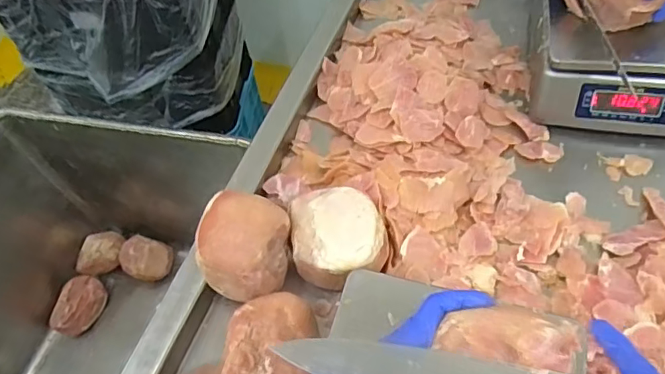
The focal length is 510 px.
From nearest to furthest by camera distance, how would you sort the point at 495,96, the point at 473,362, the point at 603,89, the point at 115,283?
the point at 473,362 < the point at 603,89 < the point at 495,96 < the point at 115,283

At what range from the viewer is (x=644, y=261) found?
0.60 meters

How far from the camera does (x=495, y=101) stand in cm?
78.1

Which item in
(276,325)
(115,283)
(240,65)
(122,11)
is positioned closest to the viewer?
(276,325)

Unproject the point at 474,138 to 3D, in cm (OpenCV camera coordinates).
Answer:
(19.5, -6.7, 70.4)

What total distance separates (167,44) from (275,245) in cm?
90.9

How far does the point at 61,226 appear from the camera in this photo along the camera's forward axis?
52.51 inches

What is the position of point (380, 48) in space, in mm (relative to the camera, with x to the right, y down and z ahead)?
(72, -207, 771)

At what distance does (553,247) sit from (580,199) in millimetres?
97

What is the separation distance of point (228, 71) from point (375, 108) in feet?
2.84

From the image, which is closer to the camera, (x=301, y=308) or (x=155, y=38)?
(x=301, y=308)

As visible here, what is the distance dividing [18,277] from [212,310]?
887 millimetres

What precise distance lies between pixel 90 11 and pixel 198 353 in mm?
956

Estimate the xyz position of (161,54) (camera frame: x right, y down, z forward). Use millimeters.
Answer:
(-429, -332, 1285)

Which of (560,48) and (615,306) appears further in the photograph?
(560,48)

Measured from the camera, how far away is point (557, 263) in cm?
61.6

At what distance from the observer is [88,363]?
1.29 metres

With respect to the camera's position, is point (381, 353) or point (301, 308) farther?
point (301, 308)

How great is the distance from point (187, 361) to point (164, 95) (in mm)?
968

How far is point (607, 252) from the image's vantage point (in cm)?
60.6

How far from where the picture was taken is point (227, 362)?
50.6 cm

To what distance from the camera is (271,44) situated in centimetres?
189.1

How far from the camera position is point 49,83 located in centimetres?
142.1
